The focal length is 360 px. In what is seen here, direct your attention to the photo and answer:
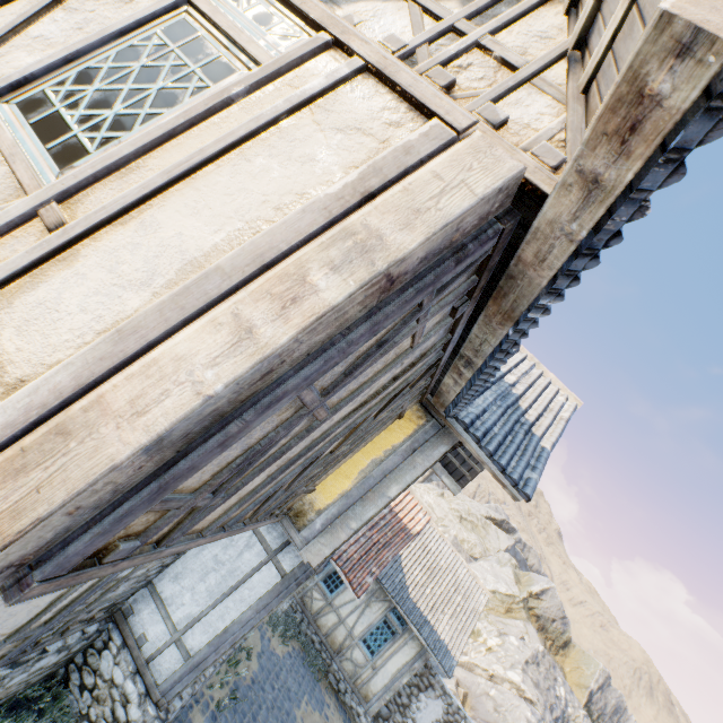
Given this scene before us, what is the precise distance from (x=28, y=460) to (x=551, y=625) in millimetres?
41787

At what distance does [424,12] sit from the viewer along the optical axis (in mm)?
2395

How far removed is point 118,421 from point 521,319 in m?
2.44

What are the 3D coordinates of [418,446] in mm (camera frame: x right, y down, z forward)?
(910, 1360, 5766)

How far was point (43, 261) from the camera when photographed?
1.72 meters

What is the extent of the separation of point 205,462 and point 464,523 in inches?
1865

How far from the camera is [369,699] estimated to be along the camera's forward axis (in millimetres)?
12758

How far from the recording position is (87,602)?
4.46 metres

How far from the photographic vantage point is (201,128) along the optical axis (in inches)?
78.2

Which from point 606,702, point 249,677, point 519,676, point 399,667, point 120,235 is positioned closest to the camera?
point 120,235

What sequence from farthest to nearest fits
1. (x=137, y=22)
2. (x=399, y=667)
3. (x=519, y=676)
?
1. (x=519, y=676)
2. (x=399, y=667)
3. (x=137, y=22)

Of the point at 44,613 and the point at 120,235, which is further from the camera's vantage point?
the point at 44,613

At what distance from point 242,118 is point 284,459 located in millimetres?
2313

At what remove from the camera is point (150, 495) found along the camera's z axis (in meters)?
1.61

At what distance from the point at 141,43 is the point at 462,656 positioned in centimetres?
3044

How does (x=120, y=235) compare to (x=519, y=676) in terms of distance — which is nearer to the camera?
(x=120, y=235)

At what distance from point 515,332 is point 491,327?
197mm

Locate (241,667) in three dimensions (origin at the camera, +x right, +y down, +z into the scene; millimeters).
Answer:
(-3063, 7780, 9203)

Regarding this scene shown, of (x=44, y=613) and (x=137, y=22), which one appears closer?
(x=137, y=22)

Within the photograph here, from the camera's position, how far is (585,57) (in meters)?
2.07

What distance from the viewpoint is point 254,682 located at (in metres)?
9.25

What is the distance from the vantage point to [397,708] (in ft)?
42.6

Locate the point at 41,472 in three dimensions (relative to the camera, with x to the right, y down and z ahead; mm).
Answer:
(-1242, 431, 1401)
